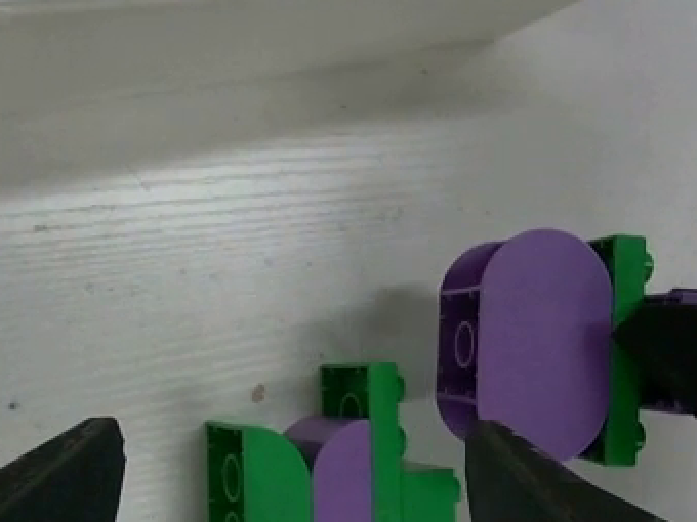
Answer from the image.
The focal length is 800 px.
the camera and the point at (661, 201) more than 20 cm apart? Return JSON.

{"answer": true}

Camera distance of the point at (495, 168)? (Unit: cm) A rough figure will do. Return JSON.

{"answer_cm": 30}

Report the depth value at the point at (546, 377). (Unit: cm) A rough figure will do. Return JSON.

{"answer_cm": 21}

camera to the point at (616, 60) distance pls
(Unit: cm) A rough figure will do. Return JSON.

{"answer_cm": 33}

